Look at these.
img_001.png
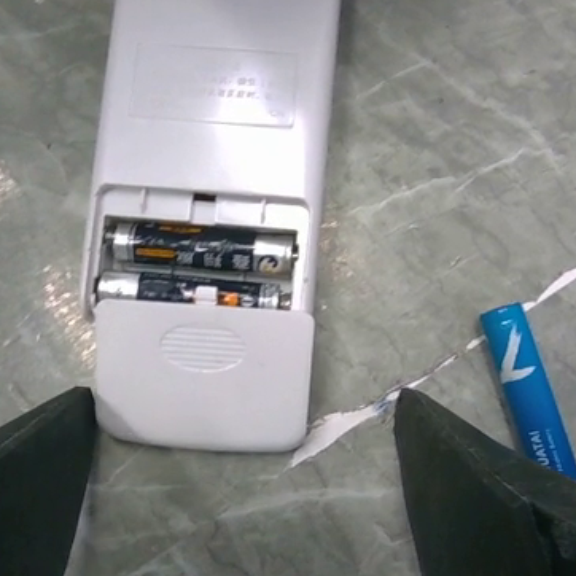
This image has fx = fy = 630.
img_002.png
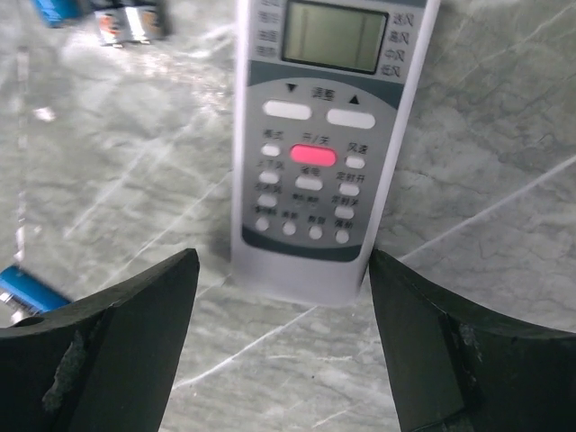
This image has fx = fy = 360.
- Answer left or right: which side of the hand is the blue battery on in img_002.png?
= left
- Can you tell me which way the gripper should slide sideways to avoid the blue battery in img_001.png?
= left
